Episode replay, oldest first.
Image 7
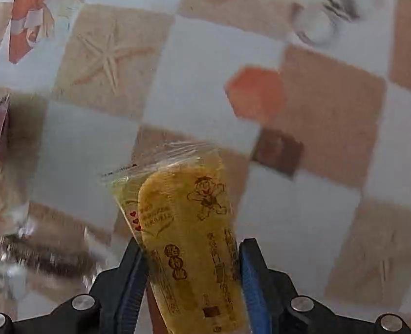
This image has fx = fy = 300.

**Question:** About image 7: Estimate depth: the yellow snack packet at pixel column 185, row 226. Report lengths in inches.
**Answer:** ~4.0 in

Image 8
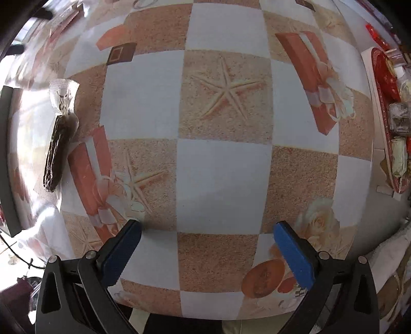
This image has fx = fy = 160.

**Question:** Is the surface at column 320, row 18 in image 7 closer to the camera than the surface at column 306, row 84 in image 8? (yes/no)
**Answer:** No

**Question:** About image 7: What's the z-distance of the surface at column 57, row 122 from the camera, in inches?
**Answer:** ~5.7 in

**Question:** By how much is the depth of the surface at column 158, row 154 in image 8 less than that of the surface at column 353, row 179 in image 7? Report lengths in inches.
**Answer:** 0.8 in

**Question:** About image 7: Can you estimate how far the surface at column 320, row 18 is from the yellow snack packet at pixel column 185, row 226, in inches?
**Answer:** ~4.6 in

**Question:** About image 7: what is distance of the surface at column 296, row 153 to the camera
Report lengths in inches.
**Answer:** ~5.3 in

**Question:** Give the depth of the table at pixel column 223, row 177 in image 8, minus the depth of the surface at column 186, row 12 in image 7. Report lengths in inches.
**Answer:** -0.8 in

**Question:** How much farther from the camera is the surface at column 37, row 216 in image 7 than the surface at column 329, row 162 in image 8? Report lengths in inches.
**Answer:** 1.5 in

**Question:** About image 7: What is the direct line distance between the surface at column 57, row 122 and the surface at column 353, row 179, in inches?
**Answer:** ~6.1 in

